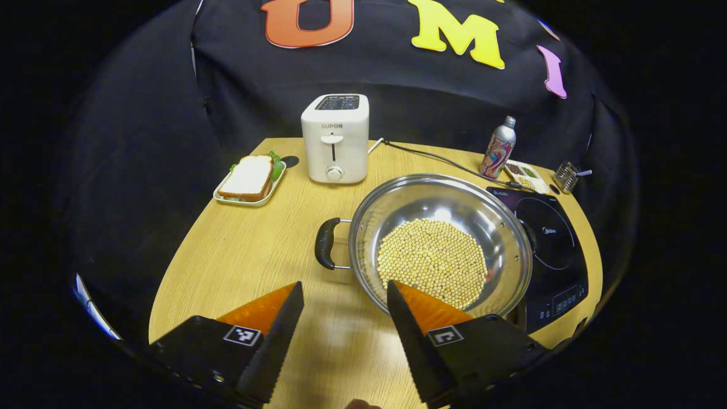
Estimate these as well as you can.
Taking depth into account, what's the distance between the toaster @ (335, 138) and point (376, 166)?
Around 0.164 meters

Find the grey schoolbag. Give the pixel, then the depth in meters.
I can't tell, because I don't see any grey schoolbag.

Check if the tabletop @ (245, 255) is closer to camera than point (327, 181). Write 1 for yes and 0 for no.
1

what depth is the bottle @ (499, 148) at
Around 0.372 meters

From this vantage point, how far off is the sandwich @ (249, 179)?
Around 0.334 meters

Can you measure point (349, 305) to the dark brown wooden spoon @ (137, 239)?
I can't find the dark brown wooden spoon in this picture.

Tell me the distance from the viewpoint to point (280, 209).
Around 0.332 meters

